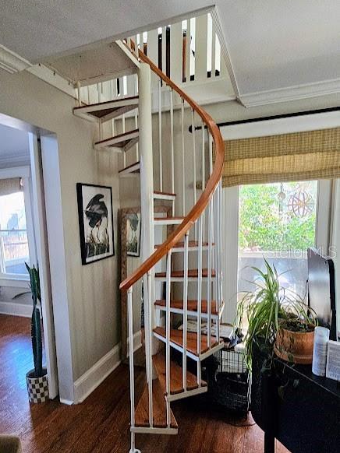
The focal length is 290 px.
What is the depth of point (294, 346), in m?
1.328
